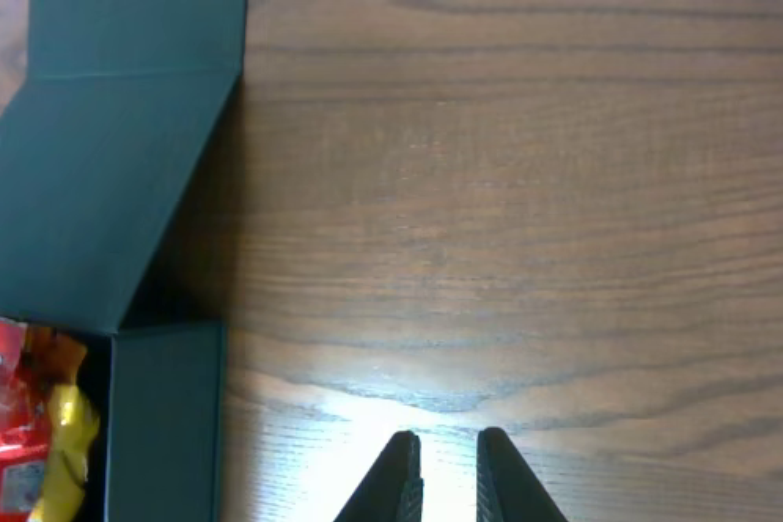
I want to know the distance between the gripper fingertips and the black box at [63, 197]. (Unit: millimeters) 335 mm
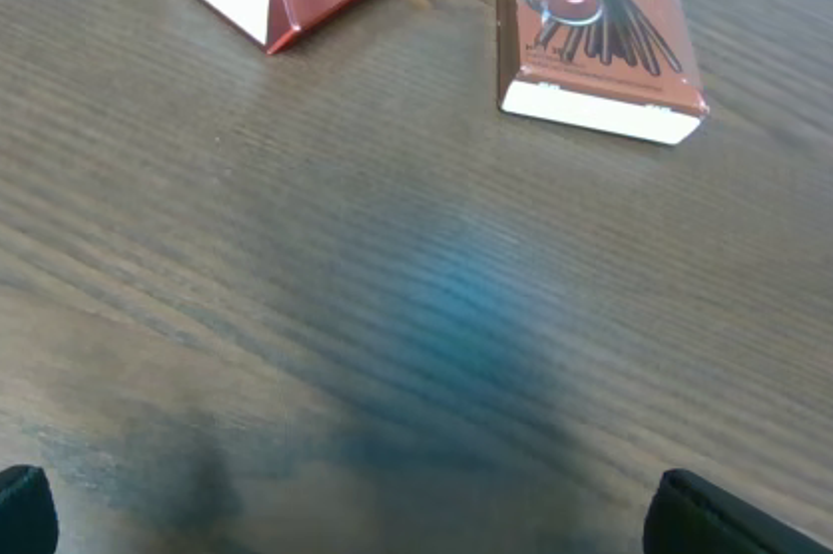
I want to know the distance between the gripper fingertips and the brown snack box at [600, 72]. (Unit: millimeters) 203 mm
